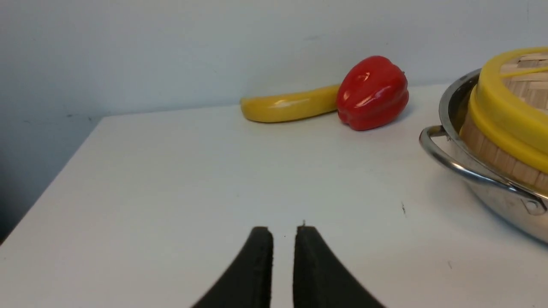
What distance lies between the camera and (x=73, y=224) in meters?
0.396

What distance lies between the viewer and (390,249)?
12.78 inches

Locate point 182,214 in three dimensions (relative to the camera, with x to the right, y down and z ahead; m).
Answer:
(-0.094, 0.057, 0.389)

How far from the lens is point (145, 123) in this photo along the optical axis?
1.861 feet

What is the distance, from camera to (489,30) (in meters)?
0.529

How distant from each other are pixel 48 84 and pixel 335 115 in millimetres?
428

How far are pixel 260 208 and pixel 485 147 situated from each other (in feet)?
0.681

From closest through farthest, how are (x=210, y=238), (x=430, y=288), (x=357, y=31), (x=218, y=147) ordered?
(x=430, y=288)
(x=210, y=238)
(x=218, y=147)
(x=357, y=31)

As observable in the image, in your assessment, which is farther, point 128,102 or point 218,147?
point 128,102

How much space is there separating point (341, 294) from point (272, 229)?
28.4 cm

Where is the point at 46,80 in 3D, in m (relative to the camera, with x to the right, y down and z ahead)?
(-0.341, -0.116, 0.576)

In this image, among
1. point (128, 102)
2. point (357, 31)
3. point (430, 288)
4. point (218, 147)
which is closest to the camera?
point (430, 288)

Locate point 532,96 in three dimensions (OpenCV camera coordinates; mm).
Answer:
(198, -49, 300)

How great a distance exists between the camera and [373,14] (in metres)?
0.518

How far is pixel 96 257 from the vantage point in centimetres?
35.3

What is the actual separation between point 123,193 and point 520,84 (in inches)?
15.66

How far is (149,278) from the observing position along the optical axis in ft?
1.071

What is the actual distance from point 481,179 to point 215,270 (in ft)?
0.715

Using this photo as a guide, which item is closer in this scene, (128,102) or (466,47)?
(466,47)

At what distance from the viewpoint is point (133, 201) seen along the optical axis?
417mm

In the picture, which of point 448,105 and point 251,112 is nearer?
point 448,105

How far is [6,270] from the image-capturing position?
1.152 feet

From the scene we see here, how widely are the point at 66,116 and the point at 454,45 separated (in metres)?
0.589
